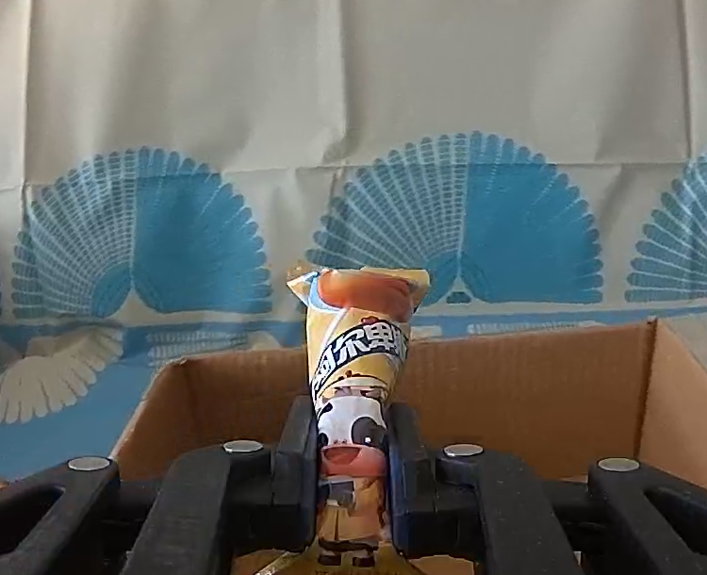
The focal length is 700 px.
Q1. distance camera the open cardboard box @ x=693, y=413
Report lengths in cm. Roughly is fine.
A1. Approx. 32 cm.

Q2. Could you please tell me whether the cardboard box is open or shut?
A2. The cardboard box is open at the top.

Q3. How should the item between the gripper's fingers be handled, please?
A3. Please hold it gently around the middle, as squeezing too hard could crush it or tear its wrapper.

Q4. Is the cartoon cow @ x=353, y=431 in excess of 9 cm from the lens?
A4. Yes.

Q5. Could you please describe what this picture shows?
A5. A black two-fingered gripper is holding a yellow wrapper with a cartoon character on it in front of a brown box, with a blue and white patterned fabric behind.

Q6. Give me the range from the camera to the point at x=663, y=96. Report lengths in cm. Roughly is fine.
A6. Approx. 58 cm.

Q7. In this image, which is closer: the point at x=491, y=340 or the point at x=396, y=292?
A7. The point at x=396, y=292.

